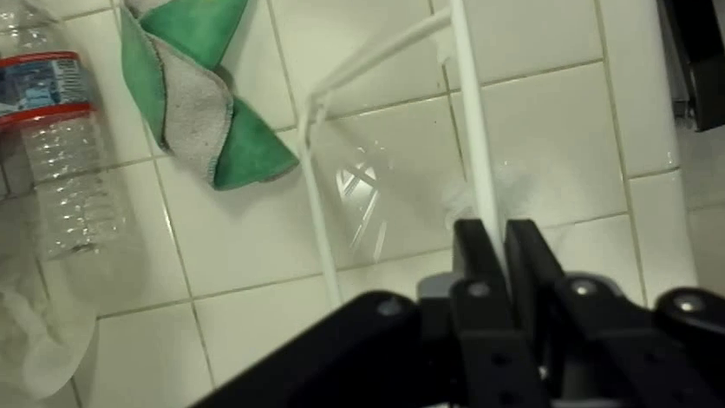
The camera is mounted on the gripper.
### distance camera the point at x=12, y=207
19.4 in

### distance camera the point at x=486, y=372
3.7 in

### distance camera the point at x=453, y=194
18.2 in

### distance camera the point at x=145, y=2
17.5 in

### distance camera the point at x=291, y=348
4.3 in

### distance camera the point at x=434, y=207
18.4 in

